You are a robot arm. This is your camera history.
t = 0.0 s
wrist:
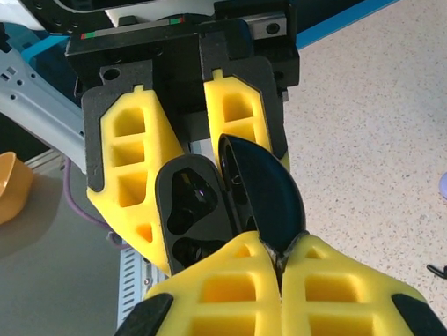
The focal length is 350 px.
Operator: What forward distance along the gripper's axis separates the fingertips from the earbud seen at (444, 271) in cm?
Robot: About 20.9 centimetres.
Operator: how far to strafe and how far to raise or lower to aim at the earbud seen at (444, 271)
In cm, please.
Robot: Right by 18.9 centimetres, down by 24.5 centimetres.
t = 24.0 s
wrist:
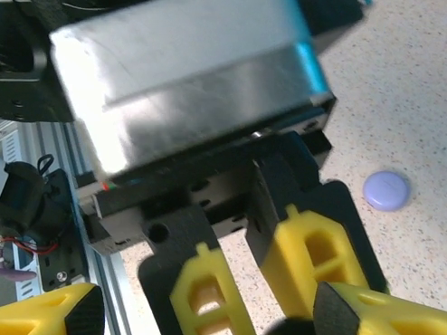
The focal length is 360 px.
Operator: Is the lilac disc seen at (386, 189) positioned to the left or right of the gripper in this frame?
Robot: Right.
